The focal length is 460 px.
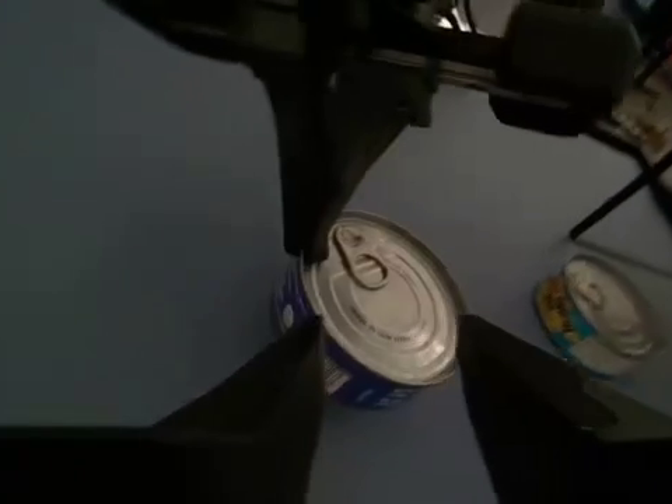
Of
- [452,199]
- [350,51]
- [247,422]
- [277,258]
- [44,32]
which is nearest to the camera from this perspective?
[247,422]

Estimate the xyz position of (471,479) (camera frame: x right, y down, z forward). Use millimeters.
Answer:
(67, 113, 223)

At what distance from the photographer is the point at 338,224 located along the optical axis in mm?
205

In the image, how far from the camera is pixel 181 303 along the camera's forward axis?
21.8cm

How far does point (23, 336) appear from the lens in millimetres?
182

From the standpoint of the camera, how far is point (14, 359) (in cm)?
17.6

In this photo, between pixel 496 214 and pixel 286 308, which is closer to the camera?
pixel 286 308

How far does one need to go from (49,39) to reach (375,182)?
232 mm

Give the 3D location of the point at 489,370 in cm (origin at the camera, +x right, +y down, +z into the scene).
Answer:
(2.9, 2.2, 8.5)

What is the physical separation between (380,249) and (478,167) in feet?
0.808

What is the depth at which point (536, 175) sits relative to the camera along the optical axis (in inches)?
17.88

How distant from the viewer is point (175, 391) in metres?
0.193

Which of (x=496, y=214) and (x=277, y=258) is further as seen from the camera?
(x=496, y=214)

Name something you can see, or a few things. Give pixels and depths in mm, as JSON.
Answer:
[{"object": "tin", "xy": [377, 308], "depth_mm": 187}]

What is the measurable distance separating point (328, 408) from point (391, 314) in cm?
6.1

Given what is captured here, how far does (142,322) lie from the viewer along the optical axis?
0.205 metres

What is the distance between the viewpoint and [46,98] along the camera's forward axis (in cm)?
26.0

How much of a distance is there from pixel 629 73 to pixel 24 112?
0.280 meters
